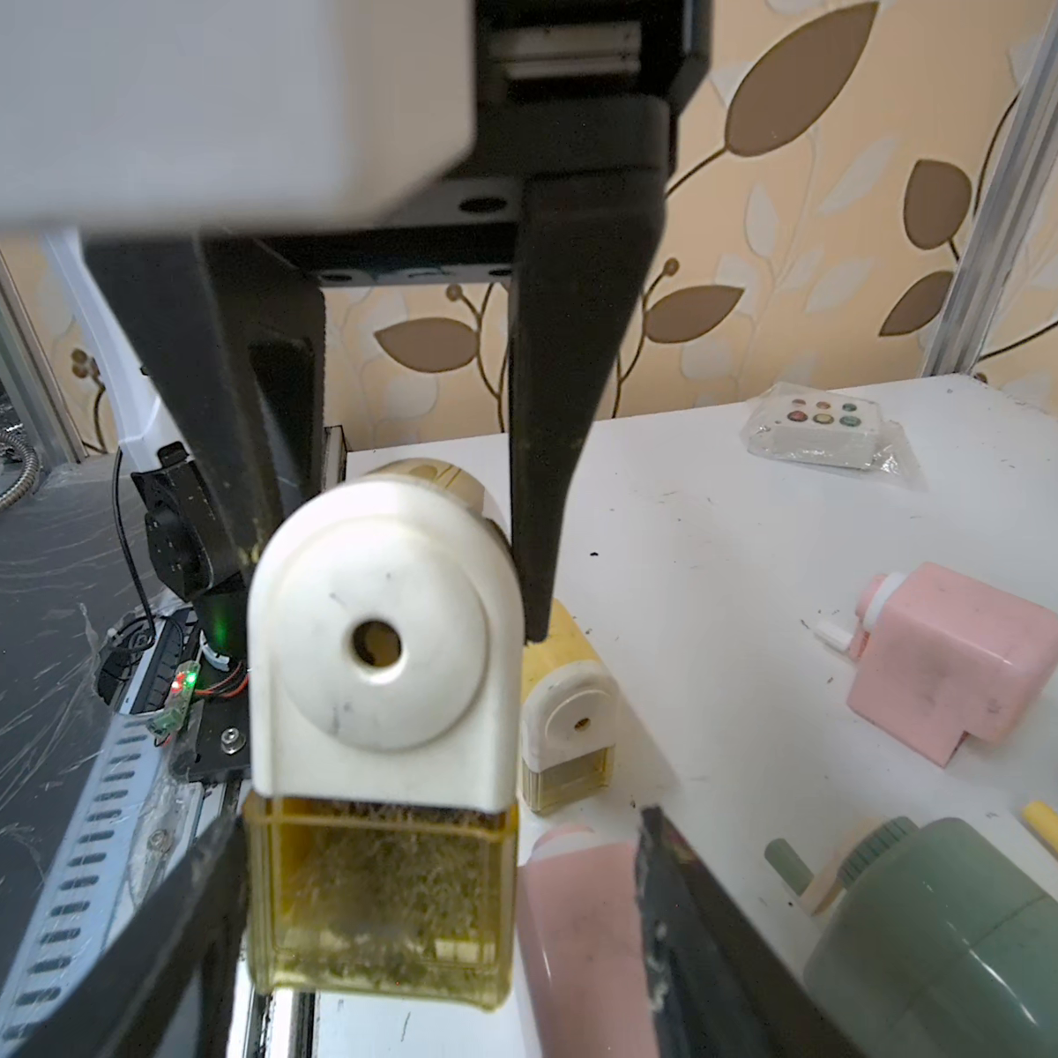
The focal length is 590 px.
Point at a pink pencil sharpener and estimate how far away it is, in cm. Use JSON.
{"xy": [955, 648], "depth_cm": 28.1}
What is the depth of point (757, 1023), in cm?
6.4
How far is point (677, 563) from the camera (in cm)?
45.3
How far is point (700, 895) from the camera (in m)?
0.081
